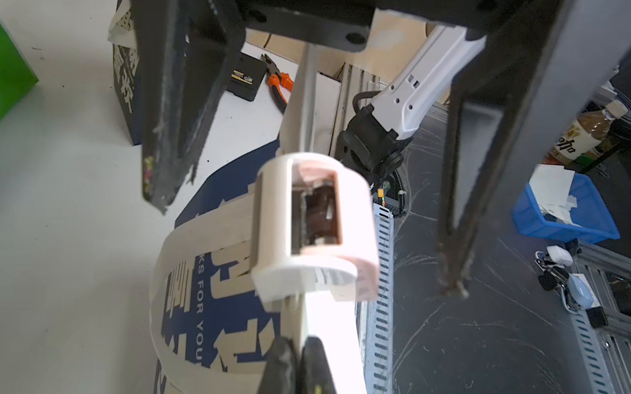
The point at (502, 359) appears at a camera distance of 50.7 cm.
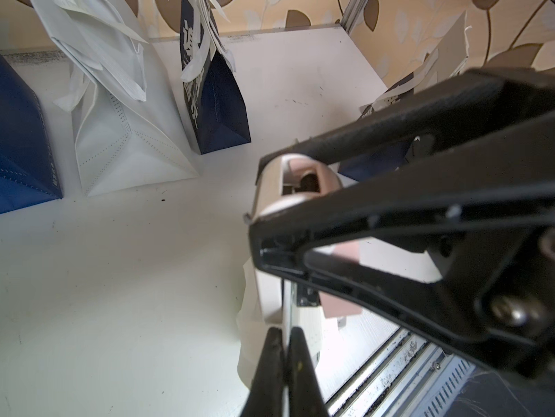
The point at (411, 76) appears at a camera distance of 39.9 cm.
